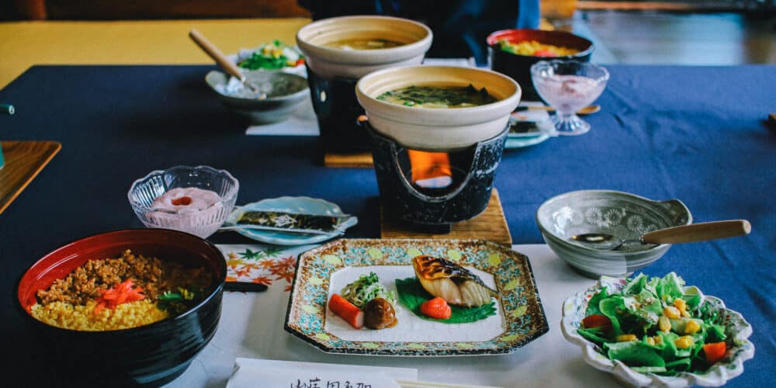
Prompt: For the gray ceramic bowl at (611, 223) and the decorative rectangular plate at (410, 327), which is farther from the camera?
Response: the gray ceramic bowl

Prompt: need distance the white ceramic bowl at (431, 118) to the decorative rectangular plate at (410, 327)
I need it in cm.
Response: ~21.2 centimeters

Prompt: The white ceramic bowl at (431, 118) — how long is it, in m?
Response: ~0.160 meters

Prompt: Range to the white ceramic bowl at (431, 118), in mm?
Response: ~898 millimeters

